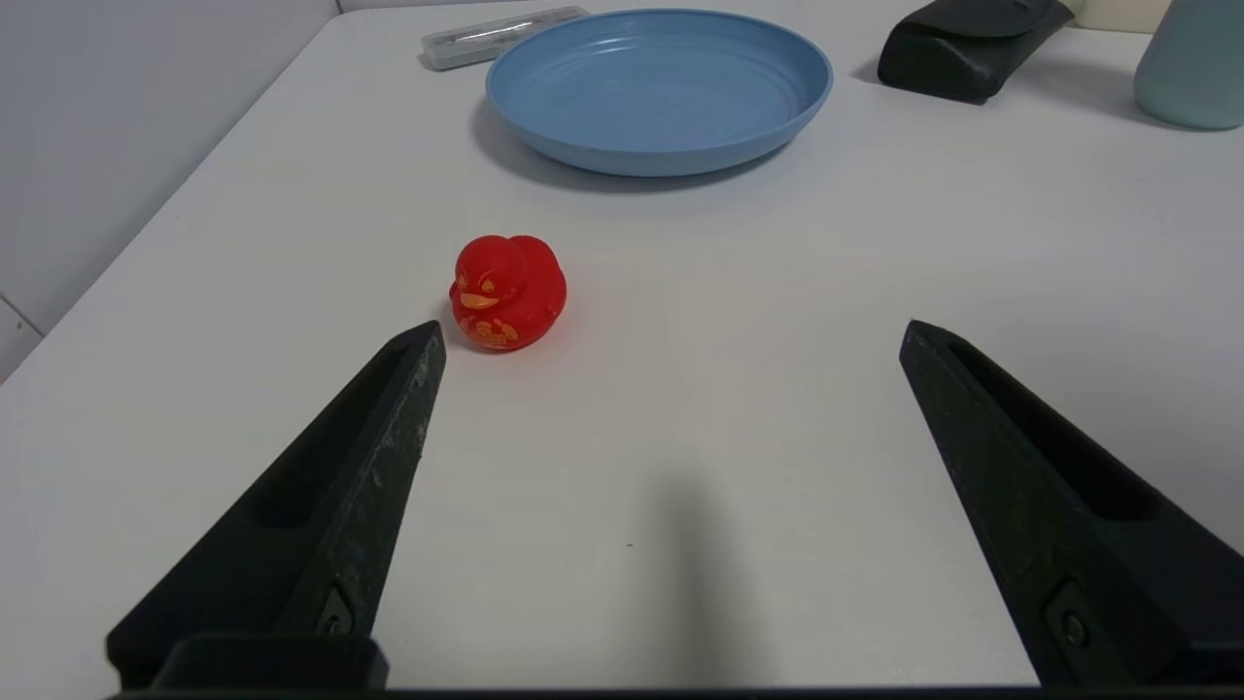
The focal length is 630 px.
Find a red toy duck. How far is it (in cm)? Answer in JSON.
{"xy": [507, 293], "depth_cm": 23.1}
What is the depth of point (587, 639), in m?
0.17
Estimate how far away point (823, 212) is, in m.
0.30
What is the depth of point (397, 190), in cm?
34.0
